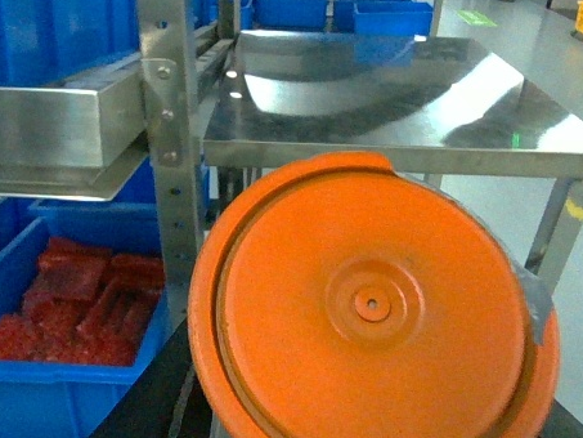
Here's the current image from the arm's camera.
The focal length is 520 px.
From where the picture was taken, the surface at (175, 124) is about 57 centimeters away.
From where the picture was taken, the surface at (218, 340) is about 7 centimeters away.
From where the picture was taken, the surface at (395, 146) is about 68 centimeters away.
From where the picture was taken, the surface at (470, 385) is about 7 centimeters away.
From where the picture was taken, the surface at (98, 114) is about 43 centimeters away.
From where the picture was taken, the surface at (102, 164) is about 44 centimeters away.
